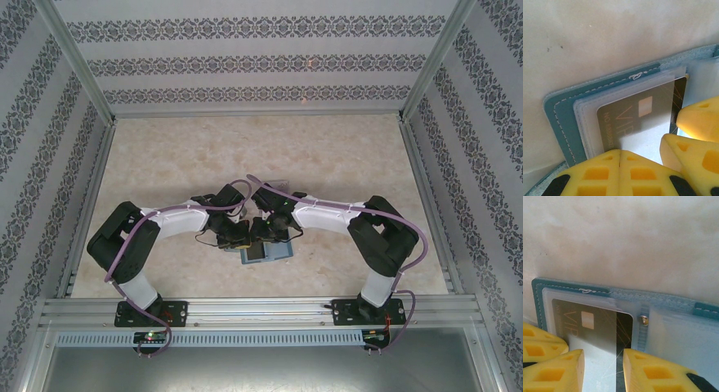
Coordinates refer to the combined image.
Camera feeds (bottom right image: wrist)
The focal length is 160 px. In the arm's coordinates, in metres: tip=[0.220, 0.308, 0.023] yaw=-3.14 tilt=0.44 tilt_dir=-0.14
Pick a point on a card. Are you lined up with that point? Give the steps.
Card: pixel (588, 319)
Going straight down, the gripper lands at: (610, 345)
Offset right in the image: about -0.015 m
Offset up in the image: about 0.015 m
Image right, in the arm's axes = (cos(yaw), sin(yaw)) = (cos(-3.14), sin(-3.14)) = (-1.000, -0.002)
Image up, in the arm's axes = (-sin(yaw), cos(yaw)) = (0.002, -1.000)
Move = offset right * image right + offset up * image up = -0.015 * (-1.000, -0.002) + 0.015 * (0.002, -1.000) = (0.015, -0.015) m
New position = tip + move = (0.220, 0.308) + (0.015, -0.015) = (0.235, 0.293) m
Length of the move = sqrt(0.015^2 + (-0.015)^2) = 0.021 m
Lined up (within 0.02 m)? 0.021 >= 0.02, so no
